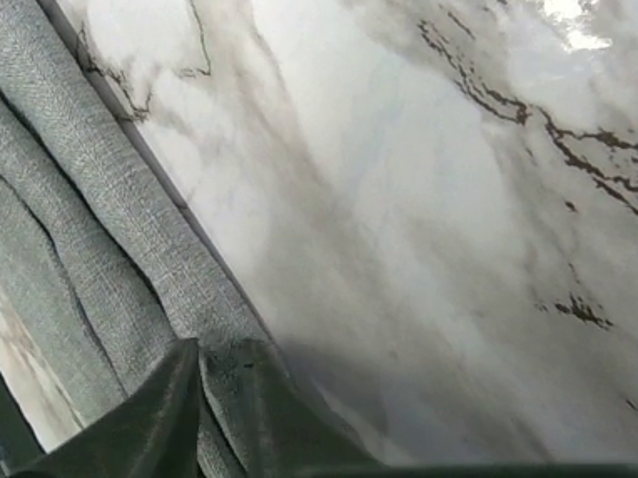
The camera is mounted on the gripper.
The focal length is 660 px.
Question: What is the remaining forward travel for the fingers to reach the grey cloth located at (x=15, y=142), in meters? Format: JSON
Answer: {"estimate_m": 0.056}

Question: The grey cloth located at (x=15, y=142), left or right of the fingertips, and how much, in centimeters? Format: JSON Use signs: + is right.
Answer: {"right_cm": -5.5}

